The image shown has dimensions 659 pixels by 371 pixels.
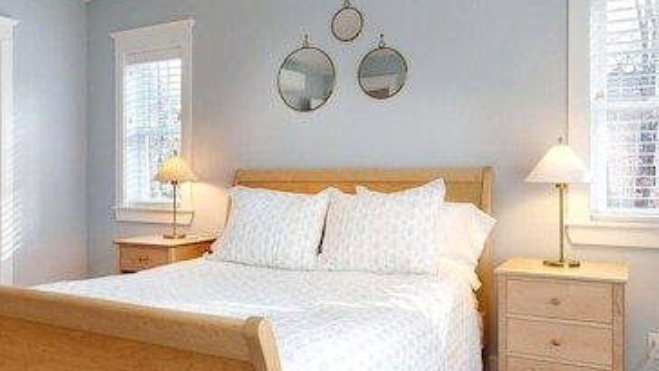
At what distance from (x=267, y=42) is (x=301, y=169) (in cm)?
88

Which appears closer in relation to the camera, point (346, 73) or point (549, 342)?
point (549, 342)

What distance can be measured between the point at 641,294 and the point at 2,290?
2797 millimetres

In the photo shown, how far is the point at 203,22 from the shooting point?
430cm

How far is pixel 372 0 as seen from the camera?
3727 millimetres

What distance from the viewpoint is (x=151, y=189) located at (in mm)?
4605

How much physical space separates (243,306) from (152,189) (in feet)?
8.47

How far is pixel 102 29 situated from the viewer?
15.6ft

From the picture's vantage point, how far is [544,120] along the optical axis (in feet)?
10.8

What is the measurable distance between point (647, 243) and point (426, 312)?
51.8 inches

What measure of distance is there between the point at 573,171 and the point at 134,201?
10.2ft

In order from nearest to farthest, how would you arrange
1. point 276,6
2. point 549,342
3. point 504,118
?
point 549,342, point 504,118, point 276,6

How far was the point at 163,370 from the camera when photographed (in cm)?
144

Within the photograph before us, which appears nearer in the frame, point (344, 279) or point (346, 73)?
point (344, 279)

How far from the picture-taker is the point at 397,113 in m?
3.66

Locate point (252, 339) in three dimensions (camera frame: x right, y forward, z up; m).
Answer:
(-0.15, 1.24, -0.31)

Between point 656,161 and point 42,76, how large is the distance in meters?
3.98

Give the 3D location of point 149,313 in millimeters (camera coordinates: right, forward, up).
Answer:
(-402, 1369, -286)

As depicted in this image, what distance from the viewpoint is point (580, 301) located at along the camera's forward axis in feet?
8.92

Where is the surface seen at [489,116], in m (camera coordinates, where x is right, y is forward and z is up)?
(0.84, 3.42, 0.37)

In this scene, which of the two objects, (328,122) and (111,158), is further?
(111,158)

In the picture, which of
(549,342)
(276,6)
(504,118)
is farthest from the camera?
(276,6)

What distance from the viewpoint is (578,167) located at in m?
2.94
